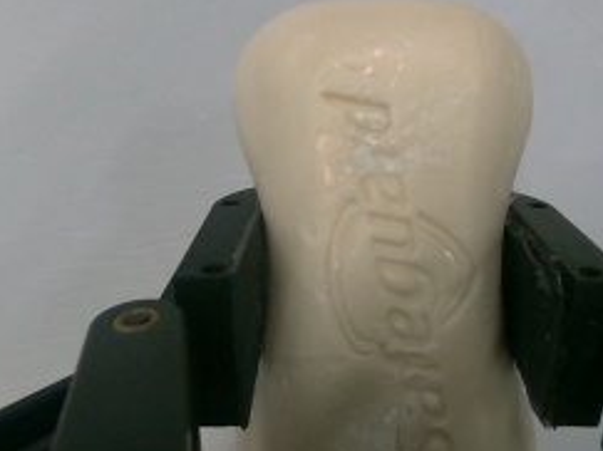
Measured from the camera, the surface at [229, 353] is seventy-seven millimetres away.
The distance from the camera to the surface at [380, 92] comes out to seventy-seven millimetres.
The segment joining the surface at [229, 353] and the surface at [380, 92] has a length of forty-three millimetres.
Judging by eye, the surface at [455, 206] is seventy-nine millimetres from the camera.
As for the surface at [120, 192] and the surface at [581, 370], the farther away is the surface at [120, 192].
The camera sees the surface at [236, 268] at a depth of seventy-eight millimetres.
